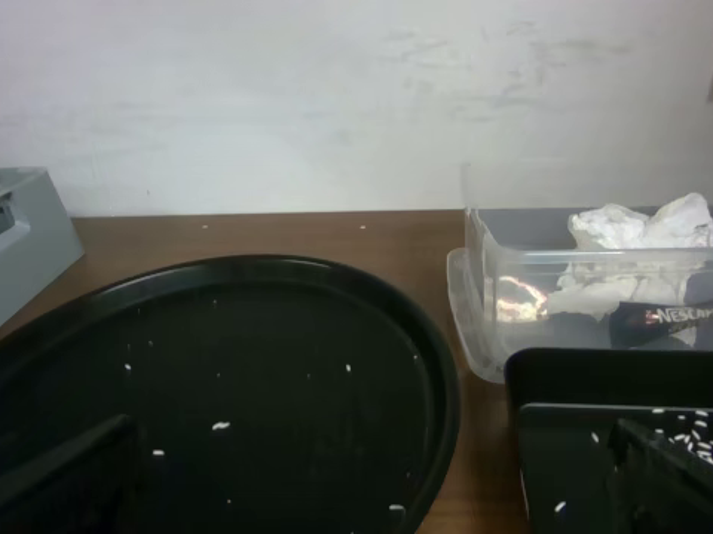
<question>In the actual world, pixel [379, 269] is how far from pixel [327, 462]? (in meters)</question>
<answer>Approx. 0.238m</answer>
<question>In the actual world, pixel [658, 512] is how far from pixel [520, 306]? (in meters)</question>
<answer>Approx. 0.236m</answer>
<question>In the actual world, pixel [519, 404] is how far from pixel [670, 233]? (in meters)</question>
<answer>Approx. 0.233m</answer>
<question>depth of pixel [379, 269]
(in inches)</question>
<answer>Approx. 19.4in</answer>
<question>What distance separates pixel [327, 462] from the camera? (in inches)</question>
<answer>Approx. 11.3in</answer>
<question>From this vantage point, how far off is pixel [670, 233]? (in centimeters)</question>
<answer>Approx. 41.4cm</answer>
